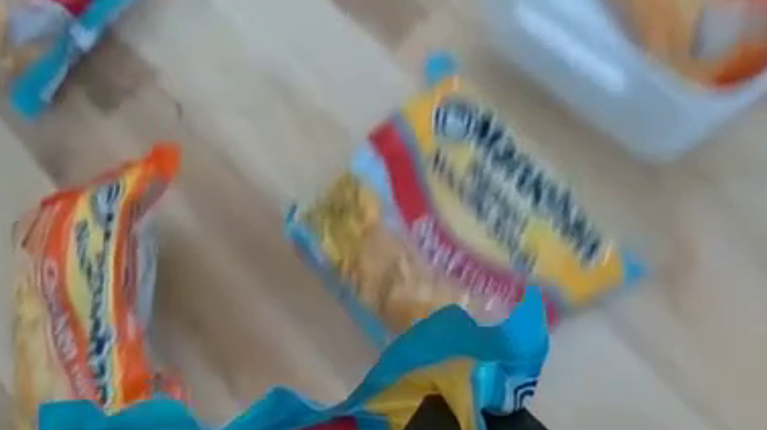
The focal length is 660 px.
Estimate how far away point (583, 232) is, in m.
0.28
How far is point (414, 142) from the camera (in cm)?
29.7
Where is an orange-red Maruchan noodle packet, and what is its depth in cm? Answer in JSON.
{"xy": [84, 238], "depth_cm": 27.9}
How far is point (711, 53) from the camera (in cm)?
27.9
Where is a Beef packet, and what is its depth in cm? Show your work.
Location: (449, 222)
Edge pixels: (364, 329), (539, 163)
Size in the image = √((539 − 364)² + (329 − 163)²) = 241 px
Physical size ≈ 10.6 cm
Distance = focal length × physical size / size in the image = 660 × 10.6 / 241 = 29.0 cm
